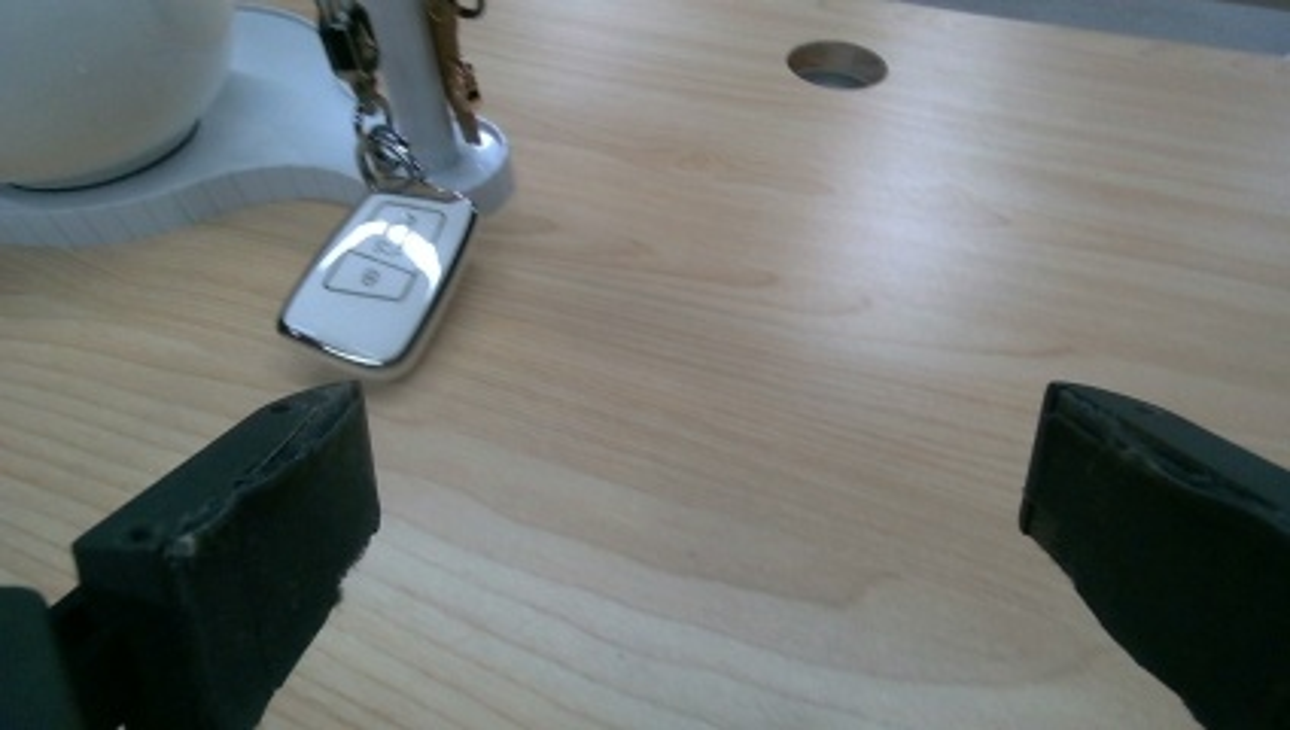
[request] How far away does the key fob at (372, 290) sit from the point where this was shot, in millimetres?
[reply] In this image, the depth of the key fob at (372, 290) is roughly 196 millimetres.
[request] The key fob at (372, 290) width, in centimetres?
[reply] For the key fob at (372, 290), the width is 3.9 centimetres.
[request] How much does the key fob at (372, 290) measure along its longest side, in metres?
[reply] Based on the photo, the length of the key fob at (372, 290) is estimated at 0.058 metres.
